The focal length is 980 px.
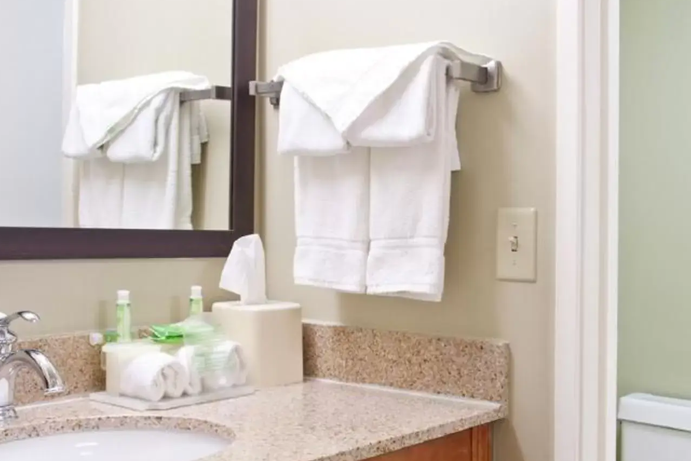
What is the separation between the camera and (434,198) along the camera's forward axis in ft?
5.14

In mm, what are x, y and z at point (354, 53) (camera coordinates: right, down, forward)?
(15, -296, 1623)

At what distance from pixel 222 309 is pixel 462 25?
25.4 inches

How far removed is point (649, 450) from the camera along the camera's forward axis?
115 inches

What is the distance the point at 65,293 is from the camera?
5.34 ft

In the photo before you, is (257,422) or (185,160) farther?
(185,160)

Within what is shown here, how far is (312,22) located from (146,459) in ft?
2.86

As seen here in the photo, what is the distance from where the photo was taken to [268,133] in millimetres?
1933

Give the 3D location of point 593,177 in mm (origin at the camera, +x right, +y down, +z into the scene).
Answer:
(388, -83, 1520)

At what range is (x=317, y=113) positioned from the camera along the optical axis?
5.39 ft

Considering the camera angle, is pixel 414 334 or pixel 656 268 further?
pixel 656 268

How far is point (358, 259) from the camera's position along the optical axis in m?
1.66

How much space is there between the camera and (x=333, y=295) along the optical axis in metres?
1.81

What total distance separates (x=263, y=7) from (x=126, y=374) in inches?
31.3

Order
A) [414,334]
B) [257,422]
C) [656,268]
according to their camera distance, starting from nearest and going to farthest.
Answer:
1. [257,422]
2. [414,334]
3. [656,268]

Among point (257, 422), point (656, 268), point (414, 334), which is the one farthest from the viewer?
point (656, 268)

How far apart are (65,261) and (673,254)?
2077mm

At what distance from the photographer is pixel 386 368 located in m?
1.72

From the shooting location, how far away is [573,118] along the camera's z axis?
4.91 ft

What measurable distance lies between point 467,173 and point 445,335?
0.28m

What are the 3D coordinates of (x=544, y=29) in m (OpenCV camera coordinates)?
(0.32, -0.32, 1.54)

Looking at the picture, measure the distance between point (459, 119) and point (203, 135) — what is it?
1.64 feet
